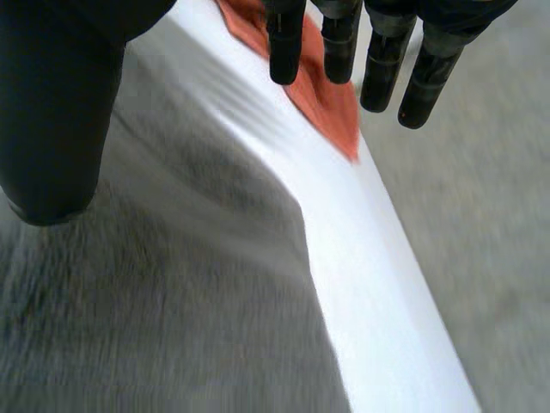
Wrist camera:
<question>Point column 361, row 335: less than 17 cm from camera? Answer yes or no.</question>
<answer>No</answer>
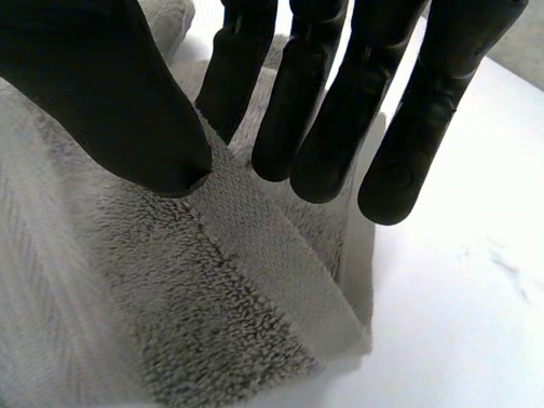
<question>Point column 58, row 277: less than 31 cm from camera? Answer yes or no.</question>
<answer>Yes</answer>
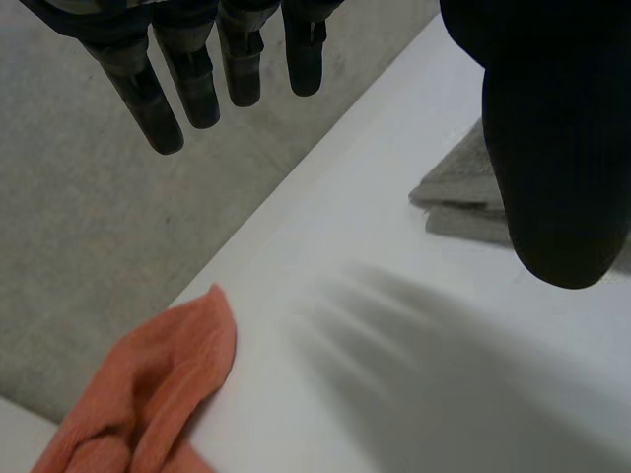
<question>Point column 255, row 453: less than 19 cm from camera? Answer yes or no.</question>
<answer>No</answer>
